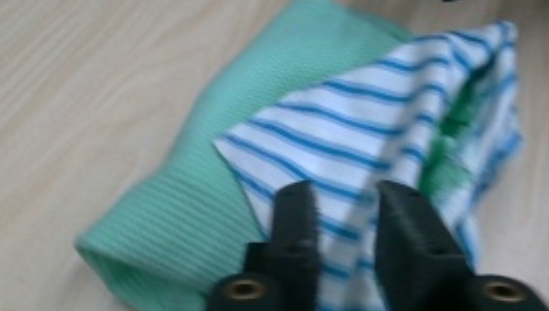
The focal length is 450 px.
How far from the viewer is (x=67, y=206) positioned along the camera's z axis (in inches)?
7.15

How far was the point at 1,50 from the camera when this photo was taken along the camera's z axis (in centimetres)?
22.6

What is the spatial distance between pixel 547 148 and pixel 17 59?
0.255 m

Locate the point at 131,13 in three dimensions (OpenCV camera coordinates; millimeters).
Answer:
(-73, -73, 245)

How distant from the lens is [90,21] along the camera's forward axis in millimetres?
240

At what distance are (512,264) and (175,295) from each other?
13.2 cm

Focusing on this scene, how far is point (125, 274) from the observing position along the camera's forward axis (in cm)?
15.2

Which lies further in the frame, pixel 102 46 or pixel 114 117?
pixel 102 46

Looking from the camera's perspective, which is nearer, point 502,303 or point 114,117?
point 502,303

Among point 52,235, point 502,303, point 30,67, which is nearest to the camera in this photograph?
point 502,303

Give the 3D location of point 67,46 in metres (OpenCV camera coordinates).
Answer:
(-0.100, -0.052, 0.230)

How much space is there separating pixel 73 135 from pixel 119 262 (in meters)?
0.077

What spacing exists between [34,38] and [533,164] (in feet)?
0.807

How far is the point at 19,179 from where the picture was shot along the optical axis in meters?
0.188

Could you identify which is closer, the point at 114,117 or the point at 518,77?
the point at 114,117

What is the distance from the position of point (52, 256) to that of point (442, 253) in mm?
150

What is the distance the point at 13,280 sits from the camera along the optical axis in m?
0.164

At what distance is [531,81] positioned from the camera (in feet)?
0.751

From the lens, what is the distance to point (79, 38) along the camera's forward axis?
23.3cm

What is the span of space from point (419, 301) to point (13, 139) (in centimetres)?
18.8

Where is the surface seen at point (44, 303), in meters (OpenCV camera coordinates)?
(-0.081, 0.052, 0.160)

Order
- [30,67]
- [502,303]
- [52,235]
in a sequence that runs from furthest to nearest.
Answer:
[30,67] > [52,235] > [502,303]

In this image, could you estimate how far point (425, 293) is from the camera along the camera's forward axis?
0.068m
